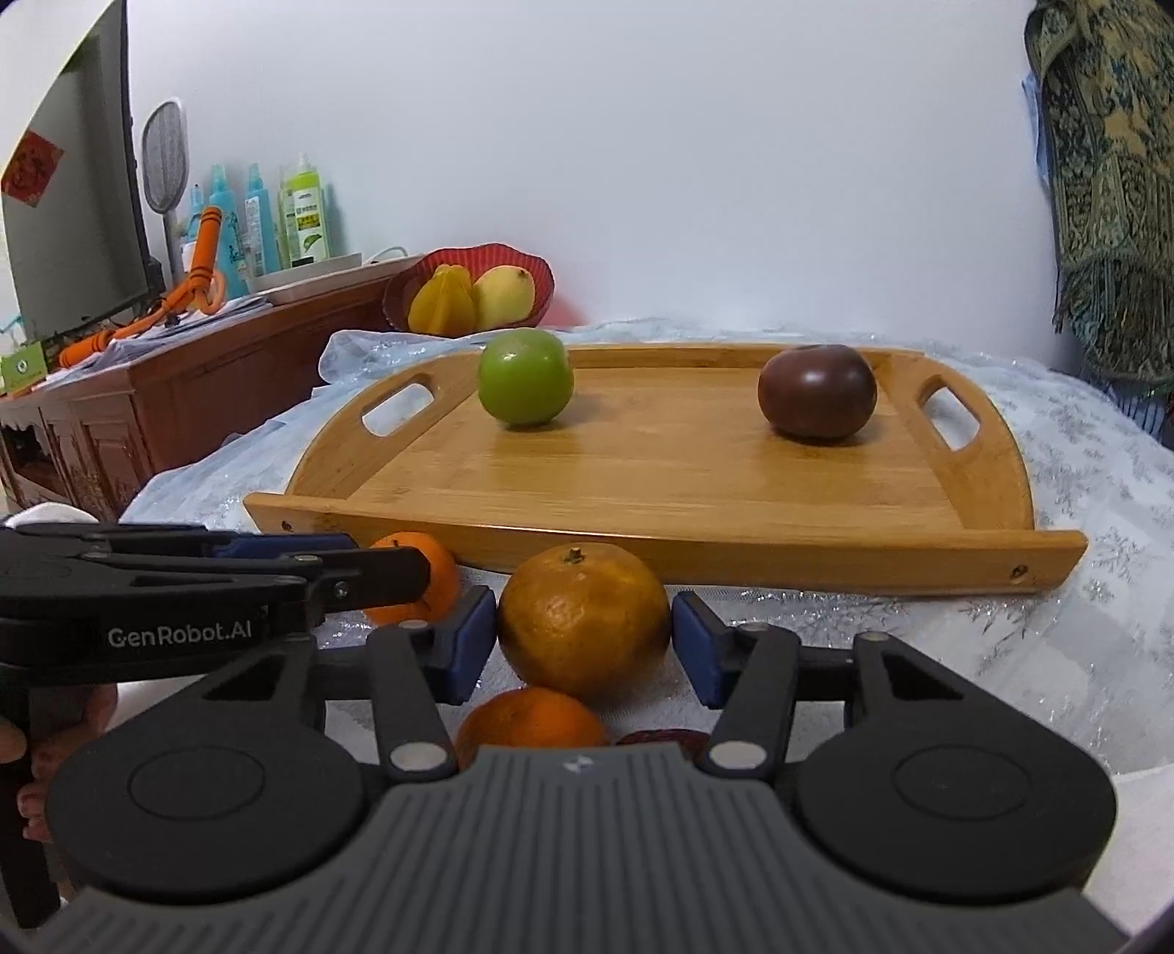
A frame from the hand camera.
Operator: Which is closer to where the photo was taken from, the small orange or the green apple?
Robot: the small orange
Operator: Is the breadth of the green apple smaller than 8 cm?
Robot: yes
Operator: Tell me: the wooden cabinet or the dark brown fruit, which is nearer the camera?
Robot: the dark brown fruit
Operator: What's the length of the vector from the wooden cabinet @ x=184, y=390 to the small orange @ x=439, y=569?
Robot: 42.0 cm
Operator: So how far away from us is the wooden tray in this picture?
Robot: 25.9 cm
